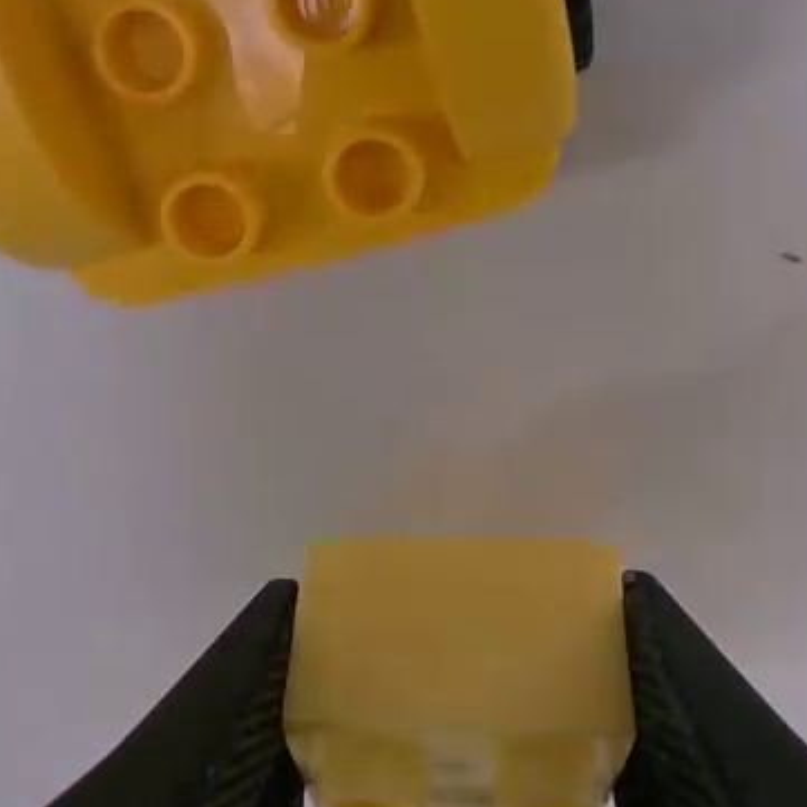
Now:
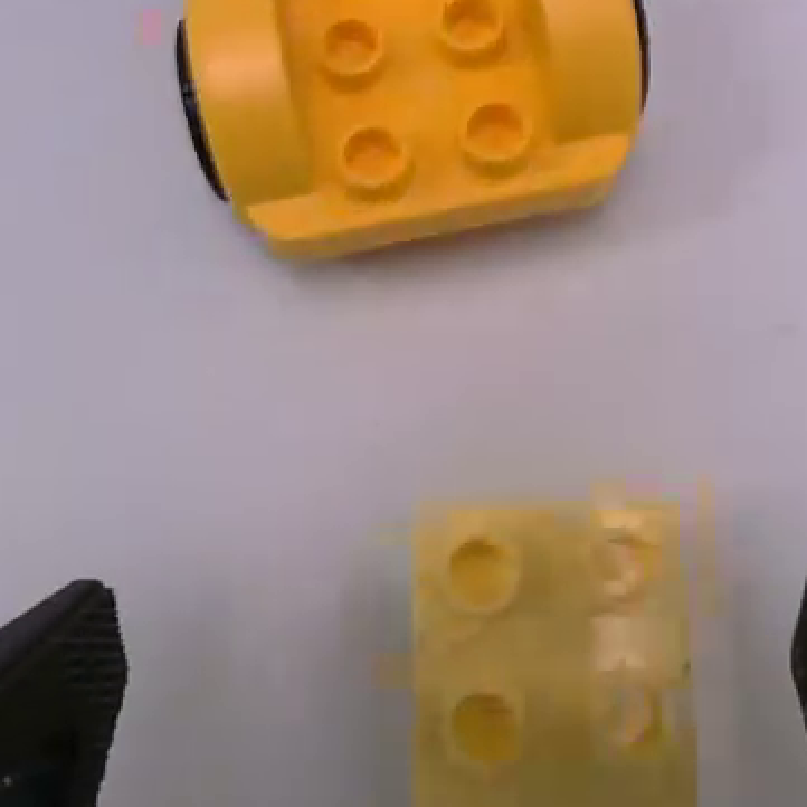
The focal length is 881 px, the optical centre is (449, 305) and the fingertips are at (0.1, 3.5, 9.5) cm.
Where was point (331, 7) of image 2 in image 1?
out of view
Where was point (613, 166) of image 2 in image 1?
[541, 181]
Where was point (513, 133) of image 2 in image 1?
[397, 164]
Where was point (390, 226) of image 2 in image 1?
[250, 268]
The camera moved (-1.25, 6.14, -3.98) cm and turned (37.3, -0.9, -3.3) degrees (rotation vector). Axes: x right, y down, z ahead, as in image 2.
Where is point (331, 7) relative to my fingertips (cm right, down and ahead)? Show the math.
Same point in image 1: out of view, so can't triangulate
Estimated depth ≈ 11.9 cm
Right of the camera = (x − centre x) × depth ÷ focal length = (331 − 449) × 11.9 ÷ 881 = -1.6 cm
Down from the camera = (y − centre y) × depth ÷ focal length = (7 − 305) × 11.9 ÷ 881 = -4.0 cm
Offset = (right, down, depth) − fingertips = (-1.6, -4.0, 11.9) − (0.1, 3.5, 9.5) = (-1.7, -7.5, 2.4) cm
Would closing now pinch that exact spot? no
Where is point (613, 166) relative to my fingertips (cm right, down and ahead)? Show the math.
Same point in image 1: (541, 181)
Lens distortion: small
With the camera's turn undone = (541, 181) rotated by (-37.3, 0.9, 3.3) degrees = (558, 807)
Disparity in y = 807 − 166 = 641 px
Pixels from centre = 807 − 305 = 502 px
Depth = (focal length × move down − pixels from centre × move ahead) ÷ disparity = (881 × 6.14 − 502 × (-3.98)) ÷ 641 = (5409.34 − (-1997.96)) ÷ 641 = 7407.3 ÷ 641 = 11.6 cm
Right of the camera = (x − centre x) × depth ÷ focal length = (613 − 449) × 11.6 ÷ 881 = 2.2 cm
Down from the camera = (y − centre y) × depth ÷ focal length = (166 − 305) × 11.6 ÷ 881 = -1.8 cm
Offset = (right, down, depth) − fingertips = (2.2, -1.8, 11.6) − (0.1, 3.5, 9.5) = (2.1, -5.3, 2.1) cm
Would closing now pinch that exact spot? no
